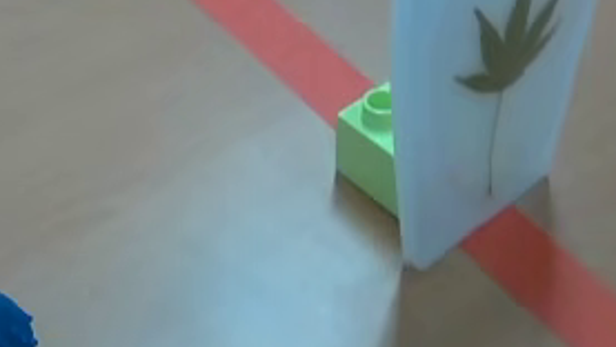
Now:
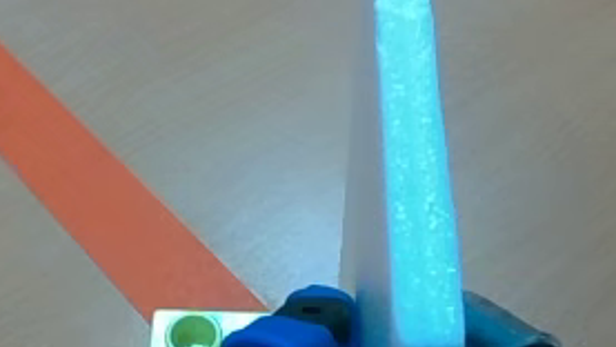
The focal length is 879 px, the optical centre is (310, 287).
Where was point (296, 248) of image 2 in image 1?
hidden
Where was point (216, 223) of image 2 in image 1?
[360, 51]
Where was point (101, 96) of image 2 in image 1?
out of view
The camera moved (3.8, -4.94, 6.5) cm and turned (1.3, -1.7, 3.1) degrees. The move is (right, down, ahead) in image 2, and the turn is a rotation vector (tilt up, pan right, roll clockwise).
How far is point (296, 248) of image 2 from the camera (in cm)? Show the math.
Same point in image 1: hidden, so can't triangulate
Estimated depth ≈ 18.3 cm
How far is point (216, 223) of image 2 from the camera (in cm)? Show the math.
Same point in image 1: (360, 51)
Lens distortion: small
Without the rotation = (360, 51) rotated by (-1.3, 1.7, -3.1) degrees = (374, 69)
Disparity in x = 374 − 216 = 158 px
Pixels from centre = 374 − 310 = 64 px
Depth = (focal length × move right − pixels from centre × move ahead) / disparity = (879 × 3.8 − 64 × 6.5) / 158 = (3340.2 − 416) / 158 = 2924.2 / 158 = 18.5 cm
